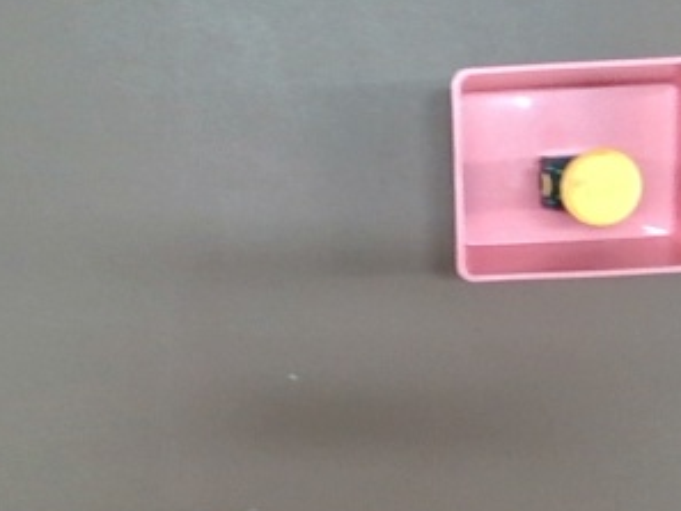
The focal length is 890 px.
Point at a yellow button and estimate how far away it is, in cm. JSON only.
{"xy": [604, 177], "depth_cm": 43.9}
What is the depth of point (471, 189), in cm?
52.7
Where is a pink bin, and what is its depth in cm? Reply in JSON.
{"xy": [670, 111], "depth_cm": 51.2}
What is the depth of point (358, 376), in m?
0.553
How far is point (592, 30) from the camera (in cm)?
50.8
